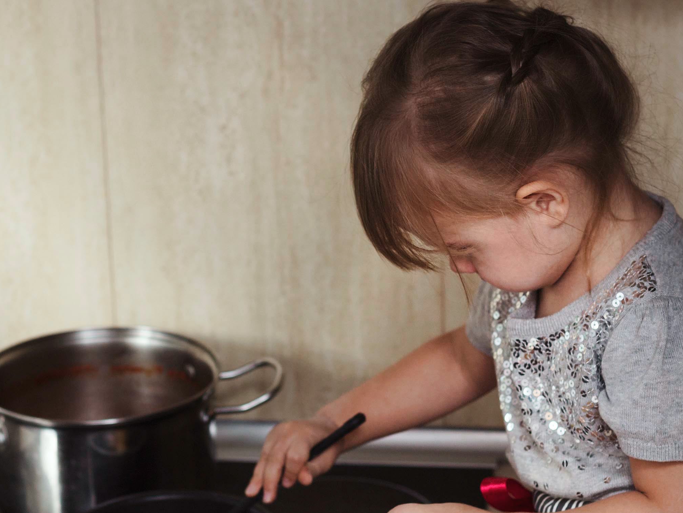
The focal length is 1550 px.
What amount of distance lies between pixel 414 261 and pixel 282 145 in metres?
0.47

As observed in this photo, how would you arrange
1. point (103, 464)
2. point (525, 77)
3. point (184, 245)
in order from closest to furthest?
point (525, 77)
point (103, 464)
point (184, 245)

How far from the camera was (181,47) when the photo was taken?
1631 mm

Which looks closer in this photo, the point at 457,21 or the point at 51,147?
the point at 457,21

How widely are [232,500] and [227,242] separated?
0.38 m

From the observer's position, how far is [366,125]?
1139 mm

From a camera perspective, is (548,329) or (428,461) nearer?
(548,329)

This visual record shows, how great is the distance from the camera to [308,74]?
1620mm

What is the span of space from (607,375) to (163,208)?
2.21ft

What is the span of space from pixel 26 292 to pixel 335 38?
1.47 ft

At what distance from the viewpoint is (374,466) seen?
5.43ft

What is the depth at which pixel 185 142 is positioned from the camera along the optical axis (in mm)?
1658

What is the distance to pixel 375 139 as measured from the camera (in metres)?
1.13

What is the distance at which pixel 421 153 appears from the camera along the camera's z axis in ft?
3.66

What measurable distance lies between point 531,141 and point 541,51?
0.22 ft

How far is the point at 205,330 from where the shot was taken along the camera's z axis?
1.71 metres

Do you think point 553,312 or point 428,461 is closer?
point 553,312

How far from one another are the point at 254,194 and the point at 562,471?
58 centimetres

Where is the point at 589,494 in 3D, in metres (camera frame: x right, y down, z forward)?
(0.19, 0.18, 1.19)

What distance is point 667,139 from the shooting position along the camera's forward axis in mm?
1579

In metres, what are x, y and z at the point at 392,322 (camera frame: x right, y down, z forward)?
(0.05, 0.07, 1.68)

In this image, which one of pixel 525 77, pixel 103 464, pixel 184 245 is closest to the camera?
pixel 525 77

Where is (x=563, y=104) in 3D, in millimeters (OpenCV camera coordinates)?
(155, -105, 1110)
